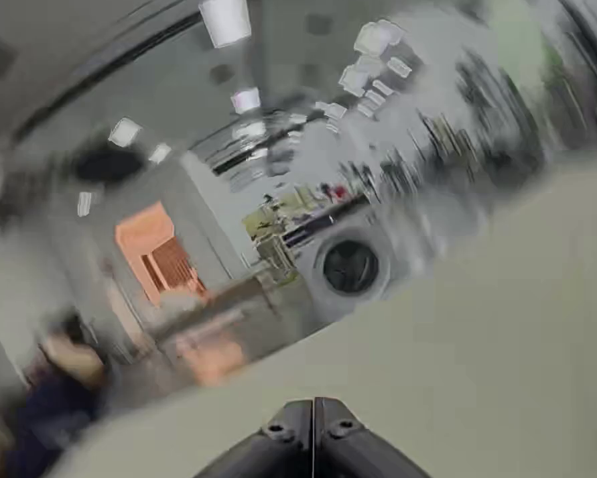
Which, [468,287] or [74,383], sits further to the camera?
[74,383]

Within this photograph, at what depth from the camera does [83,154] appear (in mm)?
5530

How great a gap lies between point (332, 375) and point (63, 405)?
1053mm

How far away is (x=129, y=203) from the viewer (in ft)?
23.034

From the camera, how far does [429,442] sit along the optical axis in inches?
18.25

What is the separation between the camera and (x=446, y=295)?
93.9cm

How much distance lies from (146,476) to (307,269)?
1670mm

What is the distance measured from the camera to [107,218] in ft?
22.772

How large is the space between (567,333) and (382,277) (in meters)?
1.815

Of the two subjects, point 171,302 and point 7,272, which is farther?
point 7,272

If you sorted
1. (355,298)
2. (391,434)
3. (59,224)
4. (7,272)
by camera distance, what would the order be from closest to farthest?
(391,434)
(355,298)
(7,272)
(59,224)

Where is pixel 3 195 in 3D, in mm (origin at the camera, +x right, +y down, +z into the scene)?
(-5009, -728, 5159)

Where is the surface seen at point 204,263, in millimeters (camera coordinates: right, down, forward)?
(-1817, 464, 7153)

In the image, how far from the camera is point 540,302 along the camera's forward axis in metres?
0.640

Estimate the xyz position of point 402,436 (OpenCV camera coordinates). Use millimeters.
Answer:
(154, 297, 506)

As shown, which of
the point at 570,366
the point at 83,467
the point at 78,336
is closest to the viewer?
the point at 570,366

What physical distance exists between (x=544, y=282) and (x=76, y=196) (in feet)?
24.885

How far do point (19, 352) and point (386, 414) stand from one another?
595.5 centimetres

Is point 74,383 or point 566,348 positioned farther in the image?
point 74,383

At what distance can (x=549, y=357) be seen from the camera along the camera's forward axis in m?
0.483

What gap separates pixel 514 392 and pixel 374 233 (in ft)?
6.075

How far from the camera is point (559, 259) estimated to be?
0.743 m

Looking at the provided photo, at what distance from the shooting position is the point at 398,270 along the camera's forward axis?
7.671 ft
